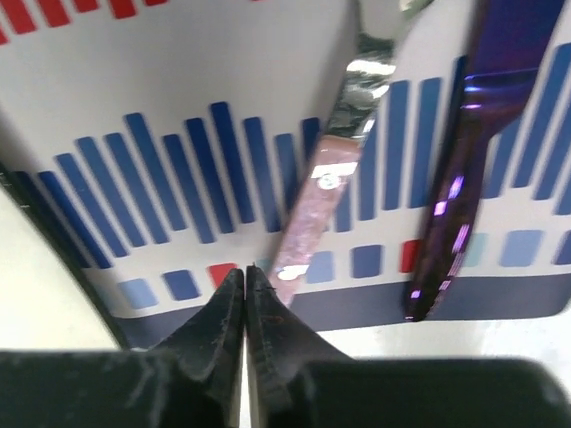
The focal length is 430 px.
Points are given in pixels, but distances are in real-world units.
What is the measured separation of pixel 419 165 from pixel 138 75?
0.09 m

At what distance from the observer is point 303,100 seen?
120 mm

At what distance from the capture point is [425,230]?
157 mm

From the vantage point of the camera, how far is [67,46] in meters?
0.10

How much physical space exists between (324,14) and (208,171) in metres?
0.06

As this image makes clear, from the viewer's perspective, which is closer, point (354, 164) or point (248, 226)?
point (354, 164)

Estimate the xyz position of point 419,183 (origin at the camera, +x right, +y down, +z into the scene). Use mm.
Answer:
(43, -10, 144)

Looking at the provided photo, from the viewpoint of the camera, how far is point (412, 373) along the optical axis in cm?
3.3

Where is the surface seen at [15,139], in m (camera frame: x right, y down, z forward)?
(-0.078, -0.022, 0.118)

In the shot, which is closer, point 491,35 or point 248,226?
point 491,35

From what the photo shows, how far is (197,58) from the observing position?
109mm

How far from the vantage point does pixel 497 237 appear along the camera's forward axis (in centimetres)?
16.3

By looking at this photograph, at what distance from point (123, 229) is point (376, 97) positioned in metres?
0.09

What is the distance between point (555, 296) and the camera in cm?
18.7

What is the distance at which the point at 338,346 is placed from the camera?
0.21m

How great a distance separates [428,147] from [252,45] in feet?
0.20

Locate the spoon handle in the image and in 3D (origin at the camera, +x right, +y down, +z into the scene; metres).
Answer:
(314, 211), at (0.009, -0.001, 0.139)

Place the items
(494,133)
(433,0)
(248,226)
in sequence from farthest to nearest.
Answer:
1. (248,226)
2. (494,133)
3. (433,0)
